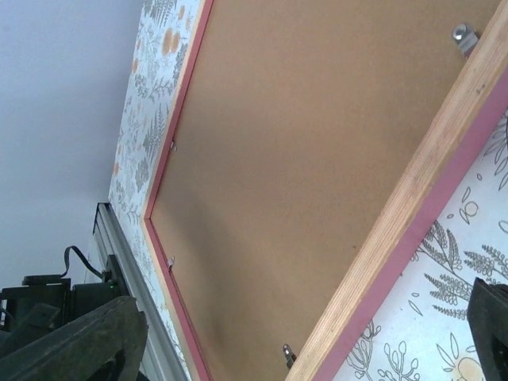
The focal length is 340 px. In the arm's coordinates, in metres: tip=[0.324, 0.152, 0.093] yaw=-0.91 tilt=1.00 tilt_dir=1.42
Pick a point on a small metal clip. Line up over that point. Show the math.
Small metal clip: at (465, 37)
Spot straight below the gripper: (451, 296)
Gap right in the picture: about 0.025 m
Gap up in the picture: about 0.107 m
Picture right, in the arm's axes = (cos(yaw), sin(yaw)) = (cos(-0.91), sin(-0.91)) = (0.614, -0.790)
Picture up, in the arm's axes = (-sin(yaw), cos(yaw)) = (0.790, 0.614)
Move = gap right * picture right + gap up * picture up = 0.025 * (0.614, -0.790) + 0.107 * (0.790, 0.614) = (0.100, 0.046) m
Goal = tip + move = (0.324, 0.152) + (0.100, 0.046) = (0.424, 0.198) m
Length of the move = sqrt(0.100^2 + 0.046^2) = 0.110 m
Lined up to begin with (within 0.02 m)? 0.110 >= 0.02, so no
